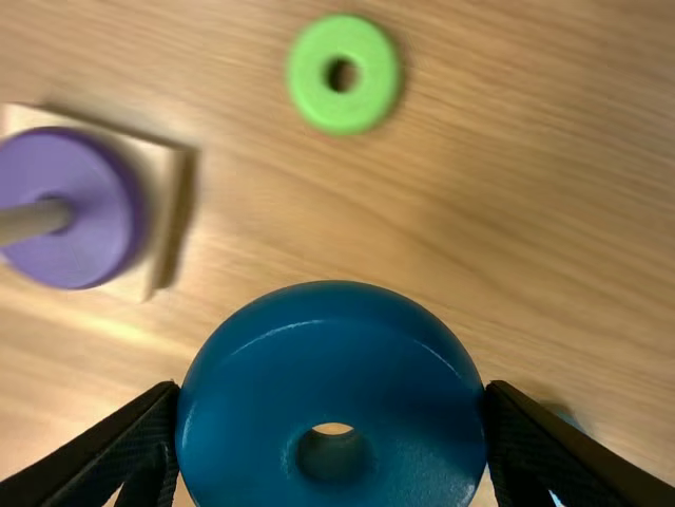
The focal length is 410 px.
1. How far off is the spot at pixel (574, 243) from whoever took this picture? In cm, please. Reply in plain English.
The z-distance from the camera to the spot at pixel (574, 243) is 22.5 centimetres.
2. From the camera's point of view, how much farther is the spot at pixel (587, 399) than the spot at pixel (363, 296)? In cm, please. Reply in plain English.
The camera's distance to the spot at pixel (587, 399) is greater than its distance to the spot at pixel (363, 296) by 16.7 centimetres.
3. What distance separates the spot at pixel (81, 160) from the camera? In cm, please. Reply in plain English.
The distance from the camera to the spot at pixel (81, 160) is 18.2 centimetres.
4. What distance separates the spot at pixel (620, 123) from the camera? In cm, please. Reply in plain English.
The distance from the camera to the spot at pixel (620, 123) is 20.7 centimetres.
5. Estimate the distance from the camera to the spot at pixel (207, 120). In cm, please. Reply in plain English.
Along the camera's viewing axis, the spot at pixel (207, 120) is 21.4 centimetres out.
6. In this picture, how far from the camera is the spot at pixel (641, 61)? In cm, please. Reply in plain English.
Relative to the camera, the spot at pixel (641, 61) sits at a depth of 20.0 centimetres.
